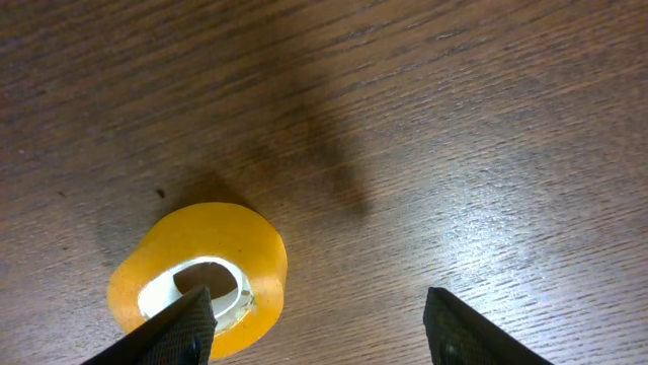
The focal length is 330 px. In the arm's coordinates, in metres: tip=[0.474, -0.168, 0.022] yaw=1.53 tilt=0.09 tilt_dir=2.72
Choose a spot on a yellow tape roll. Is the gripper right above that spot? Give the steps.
Yellow tape roll: at (217, 232)
Spot straight below the gripper: (318, 249)
Error right in the picture ≈ -0.032 m
Error up in the picture ≈ 0.016 m
Picture right, in the arm's axes = (cos(yaw), sin(yaw)) = (cos(1.53), sin(1.53)) = (0.041, 0.999)
Picture up, in the arm's axes = (-sin(yaw), cos(yaw)) = (-0.999, 0.041)
Move = error right × picture right + error up × picture up = -0.032 × (0.041, 0.999) + 0.016 × (-0.999, 0.041) = (-0.017, -0.031) m
Goal = tip + move = (0.474, -0.168) + (-0.017, -0.031) = (0.457, -0.199) m
Distance to move = √((-0.017)² + (-0.031)²) = 0.035 m
Lined up (within 0.02 m)? 0.035 ≥ 0.02, so no
